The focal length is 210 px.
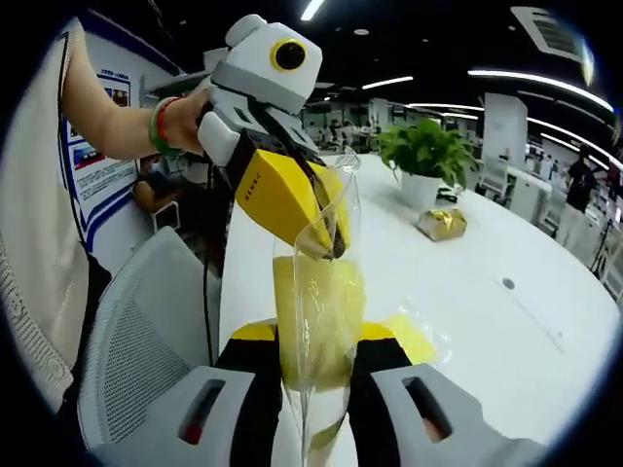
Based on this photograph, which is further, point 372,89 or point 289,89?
point 372,89

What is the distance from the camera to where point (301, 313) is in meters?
0.073

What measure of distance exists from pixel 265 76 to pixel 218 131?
0.219 ft

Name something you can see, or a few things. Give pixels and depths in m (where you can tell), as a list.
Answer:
- gold packet [443,224]: 0.468 m
- grey mesh chair [146,350]
- potted plant [423,151]: 0.532 m
- clear plastic bag [316,302]

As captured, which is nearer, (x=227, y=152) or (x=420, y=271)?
(x=227, y=152)

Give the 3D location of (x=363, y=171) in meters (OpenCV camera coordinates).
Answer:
(0.307, -0.356, 1.183)

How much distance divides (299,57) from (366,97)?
5.999 m

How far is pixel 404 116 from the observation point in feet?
15.054

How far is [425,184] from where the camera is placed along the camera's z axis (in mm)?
600

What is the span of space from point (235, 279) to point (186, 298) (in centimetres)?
13.1

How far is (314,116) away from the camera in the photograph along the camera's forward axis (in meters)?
5.001

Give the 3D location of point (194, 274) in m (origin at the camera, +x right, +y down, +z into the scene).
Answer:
(-0.220, 0.082, 0.331)

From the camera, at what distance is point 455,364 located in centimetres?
20.0

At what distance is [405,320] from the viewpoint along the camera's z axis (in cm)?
25.1

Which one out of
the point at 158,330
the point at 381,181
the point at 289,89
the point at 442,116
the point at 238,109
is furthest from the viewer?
the point at 442,116

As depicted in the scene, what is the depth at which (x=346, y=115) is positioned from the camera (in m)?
4.972

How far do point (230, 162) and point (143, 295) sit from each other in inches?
9.92

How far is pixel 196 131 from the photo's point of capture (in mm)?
146
